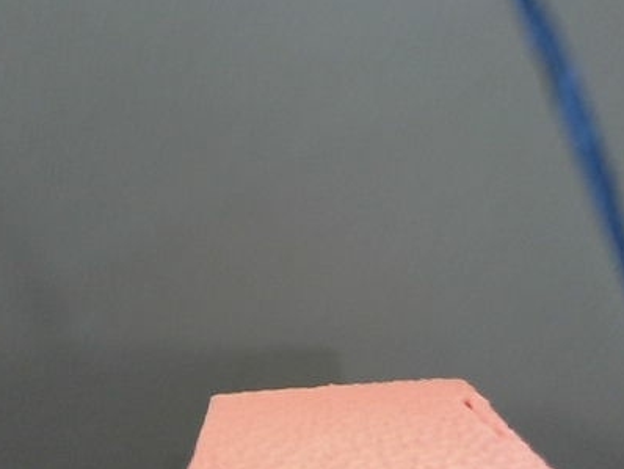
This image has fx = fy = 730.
Q: Depth to the spot at pixel [571, 278], please.
A: about 217 mm
Q: How much distance separates the camera from the spot at pixel [168, 301]?
A: about 204 mm
Q: Depth to the spot at pixel [584, 411], please.
A: about 217 mm
Q: Find the depth of the spot at pixel [281, 272].
A: about 208 mm
Q: How far away does the spot at pixel [27, 229] sit from the point where this was shot?
A: about 199 mm
